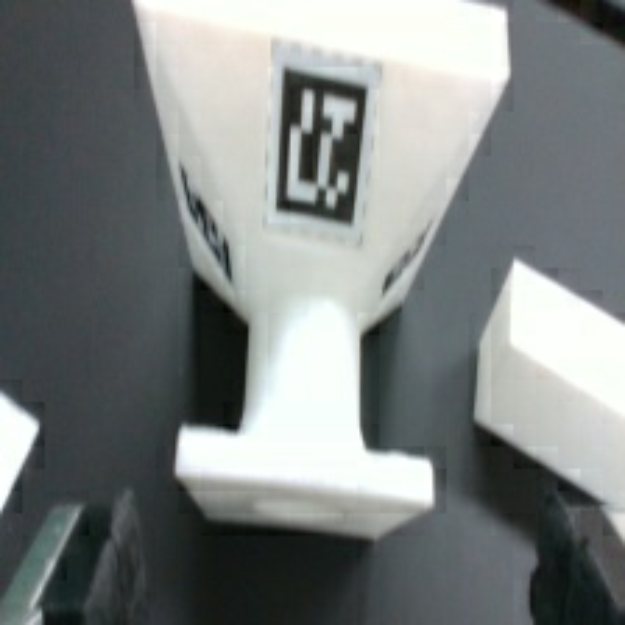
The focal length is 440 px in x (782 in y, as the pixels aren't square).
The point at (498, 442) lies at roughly 0.166 m from the camera.
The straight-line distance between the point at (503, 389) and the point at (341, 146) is 0.085 m.
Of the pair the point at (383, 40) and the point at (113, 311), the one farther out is the point at (113, 311).
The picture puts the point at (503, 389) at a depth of 0.155 m.
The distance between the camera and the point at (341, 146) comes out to 0.108 m.
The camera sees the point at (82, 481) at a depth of 0.145 m.
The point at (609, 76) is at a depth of 0.252 m.
